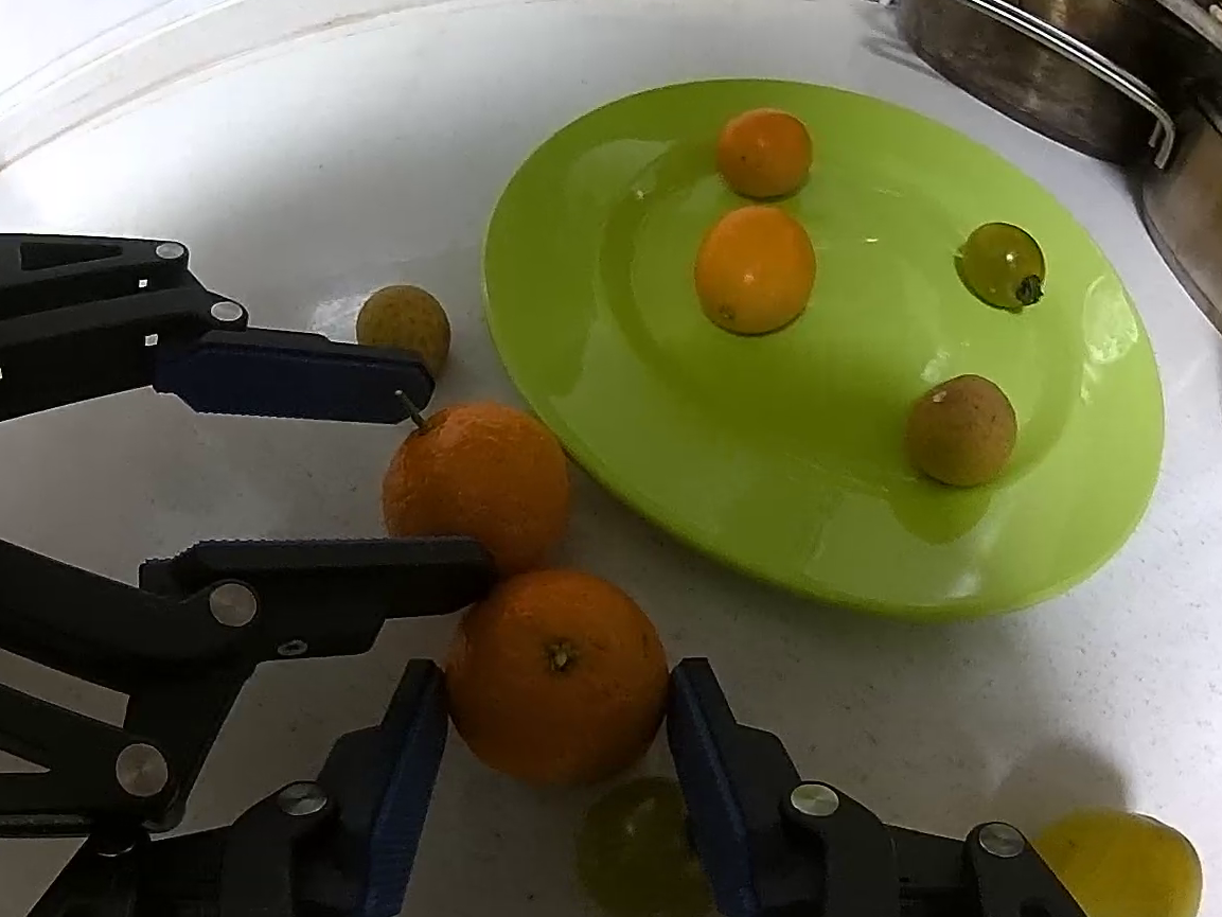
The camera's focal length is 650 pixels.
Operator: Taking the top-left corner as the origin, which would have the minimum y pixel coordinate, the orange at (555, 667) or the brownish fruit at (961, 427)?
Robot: the brownish fruit
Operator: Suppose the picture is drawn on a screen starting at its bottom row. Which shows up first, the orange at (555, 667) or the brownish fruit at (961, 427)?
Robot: the orange
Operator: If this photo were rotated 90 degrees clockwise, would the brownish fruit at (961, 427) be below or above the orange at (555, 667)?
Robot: below
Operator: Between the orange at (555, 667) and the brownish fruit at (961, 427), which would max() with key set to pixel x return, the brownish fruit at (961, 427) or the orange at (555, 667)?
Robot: the brownish fruit
